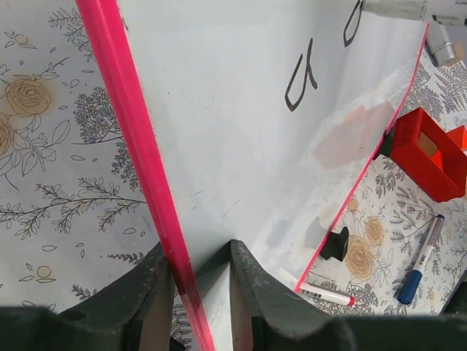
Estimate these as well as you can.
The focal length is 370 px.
Q1. Which one, the white marker located at x=450, y=13 or the small black stroke located at x=308, y=69, is not the rightmost of the two?
A1. the small black stroke

Q2. Which side of the image has the small black stroke located at x=308, y=69 in it, right or left?
A2. right

Q3. Scanning the photo bottom row first and moving up, which gets encountered later, the small black stroke located at x=308, y=69 or the white marker located at x=450, y=13?
A3. the white marker

